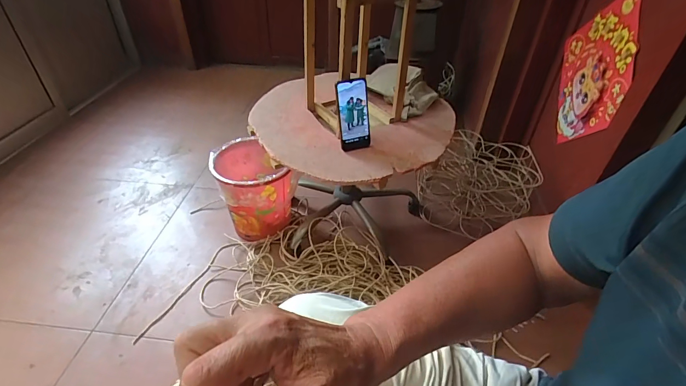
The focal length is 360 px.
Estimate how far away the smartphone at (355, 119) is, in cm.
87.5
